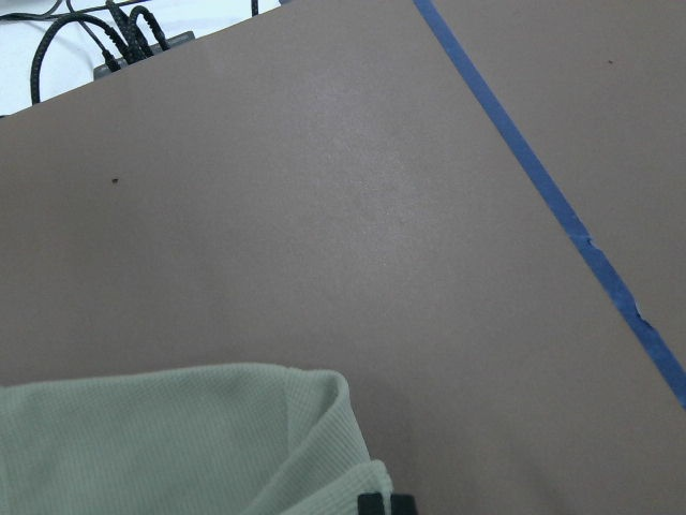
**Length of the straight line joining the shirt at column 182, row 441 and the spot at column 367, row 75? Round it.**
Around 23 centimeters.

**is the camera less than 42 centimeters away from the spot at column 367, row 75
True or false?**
True.

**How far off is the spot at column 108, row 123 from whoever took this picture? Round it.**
Around 30 centimeters.

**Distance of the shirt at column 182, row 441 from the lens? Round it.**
Around 23 centimeters.

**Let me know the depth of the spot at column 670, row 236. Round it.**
Around 25 centimeters.

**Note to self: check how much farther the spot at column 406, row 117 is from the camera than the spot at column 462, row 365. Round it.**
Around 5 centimeters.

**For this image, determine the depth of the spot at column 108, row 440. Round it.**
Around 23 centimeters.

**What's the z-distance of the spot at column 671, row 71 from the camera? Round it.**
Around 29 centimeters.

